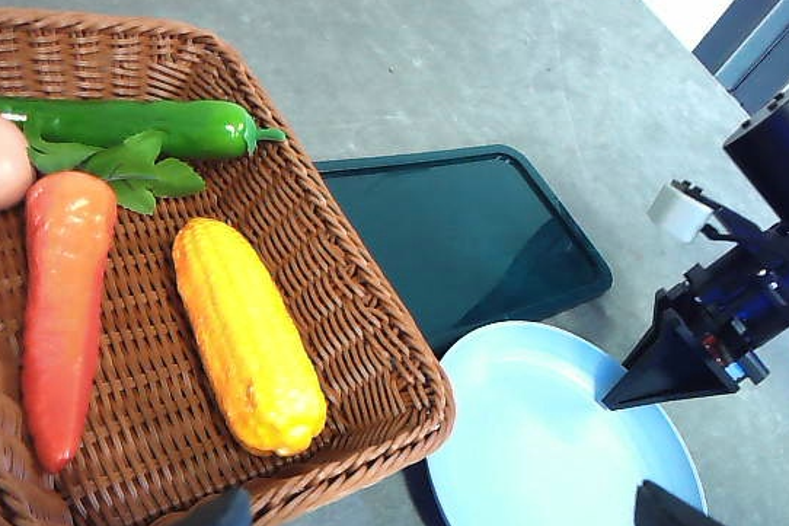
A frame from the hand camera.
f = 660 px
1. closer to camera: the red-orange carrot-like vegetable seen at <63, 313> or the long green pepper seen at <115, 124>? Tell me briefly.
It's the red-orange carrot-like vegetable.
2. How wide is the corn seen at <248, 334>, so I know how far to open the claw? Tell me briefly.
Best guess: 45 mm.
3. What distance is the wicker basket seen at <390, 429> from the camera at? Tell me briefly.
Roughly 319 mm.
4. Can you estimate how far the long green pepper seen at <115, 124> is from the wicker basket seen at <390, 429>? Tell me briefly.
Around 213 mm, point to point.
